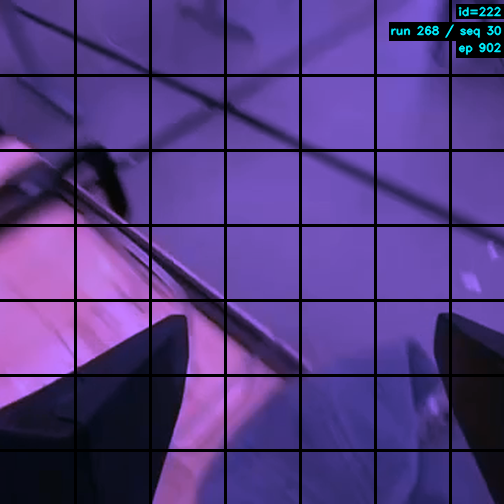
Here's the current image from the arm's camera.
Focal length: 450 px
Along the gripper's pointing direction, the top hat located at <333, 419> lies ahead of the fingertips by 100 millimeters.
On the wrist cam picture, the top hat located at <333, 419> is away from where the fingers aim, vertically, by 113 millimeters down.
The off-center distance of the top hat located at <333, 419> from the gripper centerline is 26 millimeters to the right.
